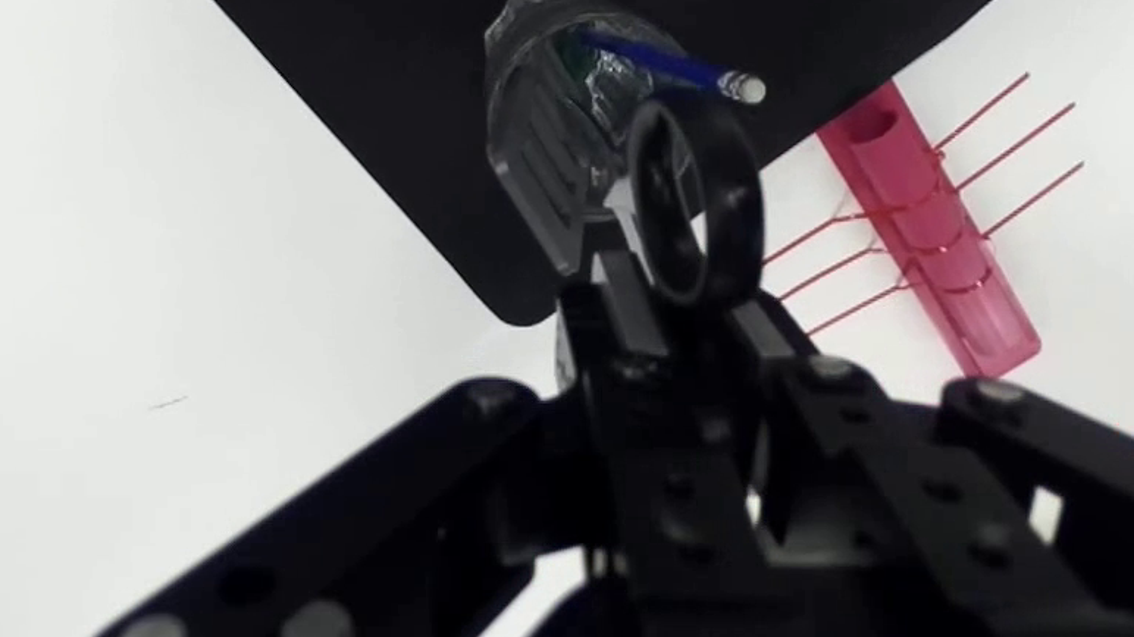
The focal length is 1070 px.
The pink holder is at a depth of 52.8 centimetres.
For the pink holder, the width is 4.4 centimetres.
